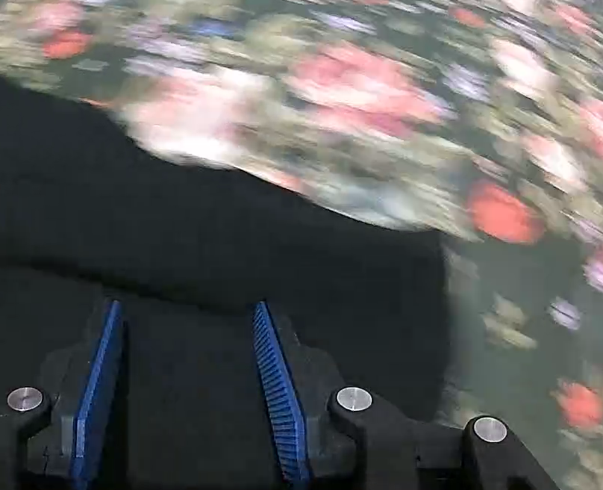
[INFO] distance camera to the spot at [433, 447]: 7.4 cm
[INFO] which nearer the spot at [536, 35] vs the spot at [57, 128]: the spot at [57, 128]
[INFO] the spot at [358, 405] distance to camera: 8.0 cm
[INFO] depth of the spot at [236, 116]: 16.6 cm
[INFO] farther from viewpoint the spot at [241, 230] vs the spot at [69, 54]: the spot at [69, 54]
